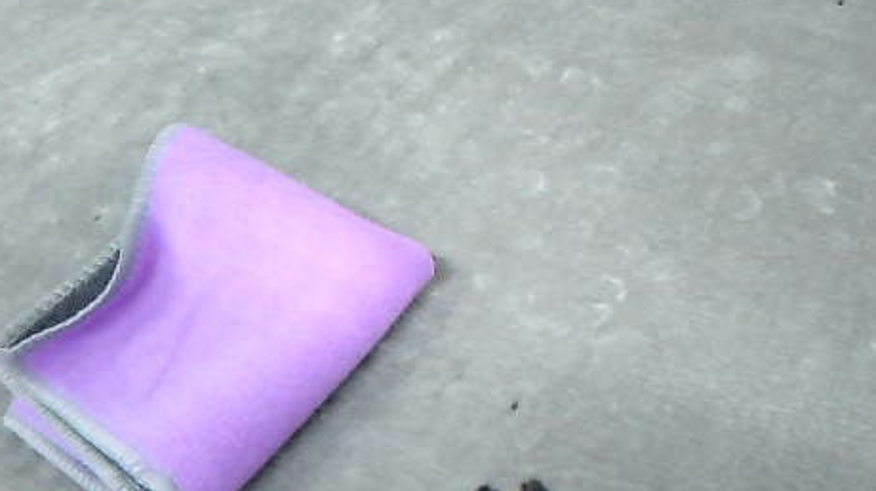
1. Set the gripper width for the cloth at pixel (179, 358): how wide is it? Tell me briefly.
Best guess: 5.1in.
